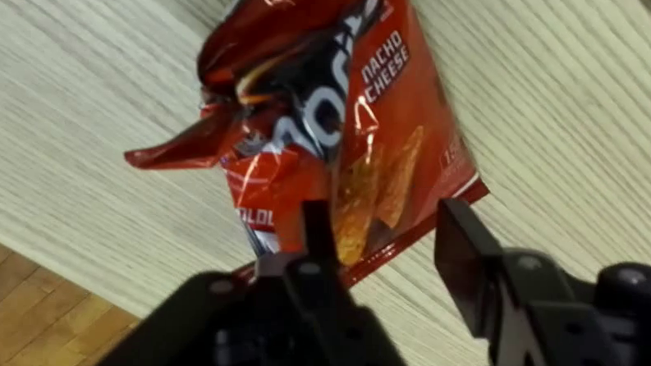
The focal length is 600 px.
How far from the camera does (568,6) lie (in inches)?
8.94

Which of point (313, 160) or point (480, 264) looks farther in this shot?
point (313, 160)

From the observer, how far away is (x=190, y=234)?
265mm

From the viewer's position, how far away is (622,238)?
0.295m

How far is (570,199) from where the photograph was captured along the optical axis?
0.278 m

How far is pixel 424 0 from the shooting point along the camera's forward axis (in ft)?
0.716

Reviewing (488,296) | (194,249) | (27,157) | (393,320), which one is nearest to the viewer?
(488,296)

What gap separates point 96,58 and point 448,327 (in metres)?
0.216

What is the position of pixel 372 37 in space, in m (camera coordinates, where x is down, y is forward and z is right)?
(-0.045, 0.188, 0.014)

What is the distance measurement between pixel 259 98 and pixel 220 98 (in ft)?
0.051

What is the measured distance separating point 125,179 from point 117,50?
57 millimetres

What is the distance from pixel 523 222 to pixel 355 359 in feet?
0.693

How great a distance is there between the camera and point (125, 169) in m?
0.242

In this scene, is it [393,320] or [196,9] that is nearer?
[196,9]

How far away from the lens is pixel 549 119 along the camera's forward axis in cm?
25.3

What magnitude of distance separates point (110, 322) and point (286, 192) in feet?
3.984

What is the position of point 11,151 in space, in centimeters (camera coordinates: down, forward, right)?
(-1.3, 23.1, -12.6)

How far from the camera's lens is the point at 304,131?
0.151m

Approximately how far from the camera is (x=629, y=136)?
0.262m

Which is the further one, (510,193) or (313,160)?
(510,193)

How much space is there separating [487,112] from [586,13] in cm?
5.0

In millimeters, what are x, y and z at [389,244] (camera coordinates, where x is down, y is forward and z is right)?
(24, 232, 24)

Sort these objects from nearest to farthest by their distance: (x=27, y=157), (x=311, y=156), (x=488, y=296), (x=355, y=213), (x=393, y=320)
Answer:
1. (x=488, y=296)
2. (x=311, y=156)
3. (x=355, y=213)
4. (x=27, y=157)
5. (x=393, y=320)
